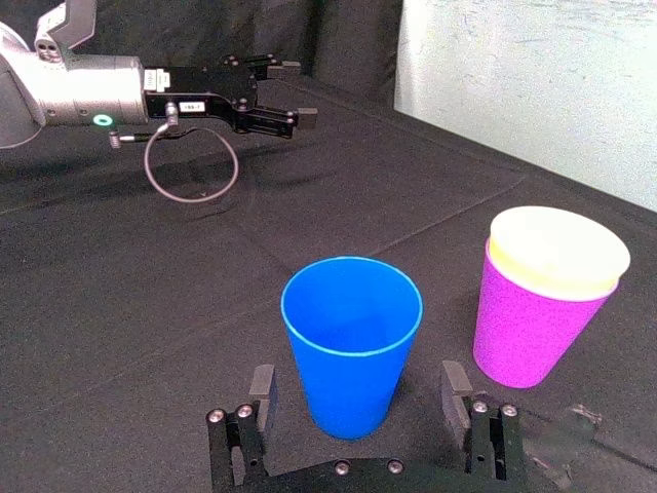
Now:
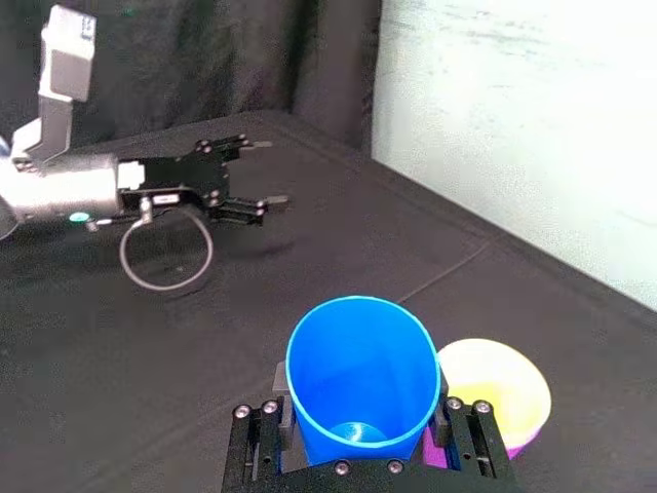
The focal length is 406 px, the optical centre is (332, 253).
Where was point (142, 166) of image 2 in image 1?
[167, 74]
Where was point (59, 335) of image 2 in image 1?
[79, 247]
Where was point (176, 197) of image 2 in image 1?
[202, 105]
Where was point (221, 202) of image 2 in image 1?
[249, 109]
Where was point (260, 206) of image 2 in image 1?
[290, 116]
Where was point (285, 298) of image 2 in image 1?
[313, 219]
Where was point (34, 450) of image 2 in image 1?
[53, 340]
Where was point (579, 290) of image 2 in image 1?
[626, 216]
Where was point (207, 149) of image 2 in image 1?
[235, 63]
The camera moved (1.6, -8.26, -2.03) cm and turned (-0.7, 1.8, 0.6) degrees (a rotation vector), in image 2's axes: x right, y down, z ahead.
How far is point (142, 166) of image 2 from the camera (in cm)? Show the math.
Match in image 1: (167, 74)
Lens distortion: small
Without the rotation = (167, 74) rotated by (0.7, -1.8, -0.6) degrees = (149, 67)
Disparity in y = 67 − 166 = -99 px
Pixels from centre = 67 − 253 = -186 px
Depth = (focal length × move down − pixels from centre × move ahead) / disparity = (406 × (-8.26) − (-186) × (-2.03)) / (-99) = (-3353.56 − 377.58) / (-99) = -3731.14 / (-99) = 37.7 cm
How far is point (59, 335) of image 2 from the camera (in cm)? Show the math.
Match in image 1: (79, 247)
Lens distortion: small
Without the rotation = (79, 247) rotated by (0.7, -1.8, -0.6) degrees = (61, 245)
Disparity in y = 245 − 335 = -90 px
Pixels from centre = 245 − 253 = -8 px
Depth = (focal length × move down − pixels from centre × move ahead) / disparity = (406 × (-8.26) − (-8) × (-2.03)) / (-90) = (-3353.56 − 16.24) / (-90) = -3369.8 / (-90) = 37.4 cm
